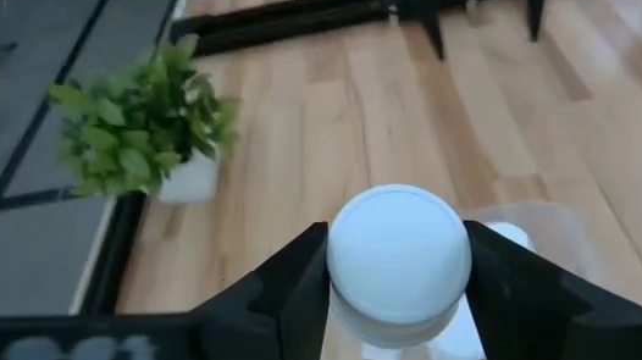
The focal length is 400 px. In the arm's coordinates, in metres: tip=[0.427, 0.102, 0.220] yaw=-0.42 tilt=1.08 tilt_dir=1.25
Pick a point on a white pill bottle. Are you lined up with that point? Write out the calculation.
White pill bottle: at (397, 253)
Spot straight below the gripper: (400, 241)
Offset right in the picture ~ 0.001 m
Offset up in the picture ~ -0.012 m
Picture right, in the arm's axes = (cos(yaw), sin(yaw)) = (cos(-0.42), sin(-0.42)) = (0.913, -0.408)
Picture up, in the arm's axes = (-sin(yaw), cos(yaw)) = (0.408, 0.913)
Move = offset right * picture right + offset up * picture up = 0.001 * (0.913, -0.408) + (-0.012) * (0.408, 0.913) = (-0.004, -0.011) m
Goal = tip + move = (0.427, 0.102) + (-0.004, -0.011) = (0.423, 0.091) m
Length of the move = sqrt((-0.004)**2 + (-0.011)**2) = 0.012 m
Lined up (within 0.02 m)? 0.012 < 0.02, so yes
